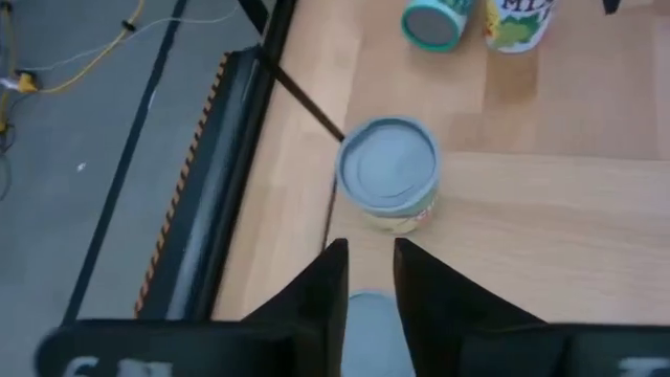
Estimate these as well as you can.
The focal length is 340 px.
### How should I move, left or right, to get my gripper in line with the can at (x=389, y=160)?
Right

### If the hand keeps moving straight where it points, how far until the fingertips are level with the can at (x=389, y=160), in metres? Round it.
0.11 metres

